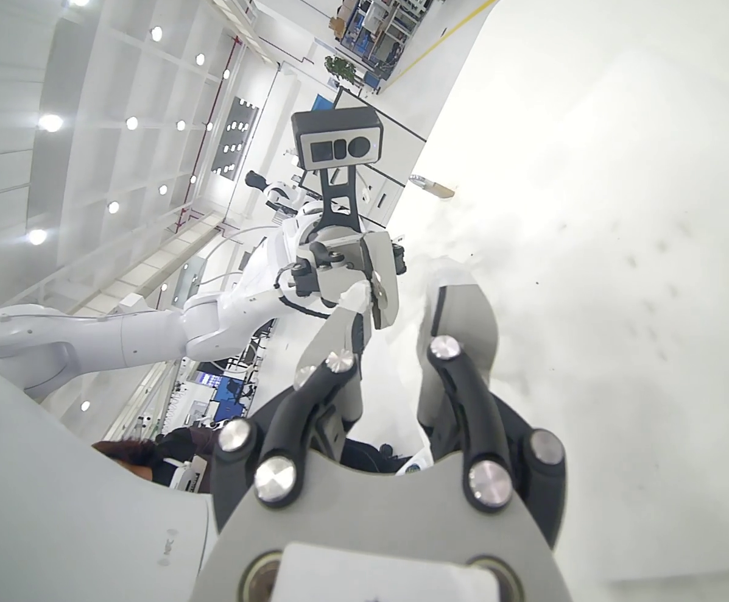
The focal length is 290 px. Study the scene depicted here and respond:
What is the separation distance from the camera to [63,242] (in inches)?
134.35

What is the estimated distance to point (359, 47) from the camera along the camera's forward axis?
15.783 ft

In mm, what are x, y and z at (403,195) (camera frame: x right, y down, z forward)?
(86, -225, 605)

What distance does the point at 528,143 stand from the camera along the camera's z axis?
0.941 ft

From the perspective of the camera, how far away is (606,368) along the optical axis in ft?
0.54

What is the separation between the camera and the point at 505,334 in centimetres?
24.5

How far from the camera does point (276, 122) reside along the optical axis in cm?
558.8

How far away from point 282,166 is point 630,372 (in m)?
6.68

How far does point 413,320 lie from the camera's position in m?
0.40

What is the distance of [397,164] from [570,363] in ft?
8.28

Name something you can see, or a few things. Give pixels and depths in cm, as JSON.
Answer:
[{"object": "lock", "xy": [431, 185], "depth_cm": 40.8}]

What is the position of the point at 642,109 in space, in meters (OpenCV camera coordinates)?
(0.201, -0.138, 0.181)

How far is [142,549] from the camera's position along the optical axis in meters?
0.30

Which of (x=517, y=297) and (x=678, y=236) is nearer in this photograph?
(x=678, y=236)

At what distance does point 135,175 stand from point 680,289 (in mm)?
5801

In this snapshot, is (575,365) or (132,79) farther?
(132,79)

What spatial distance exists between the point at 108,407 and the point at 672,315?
6.10 metres

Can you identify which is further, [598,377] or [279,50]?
[279,50]
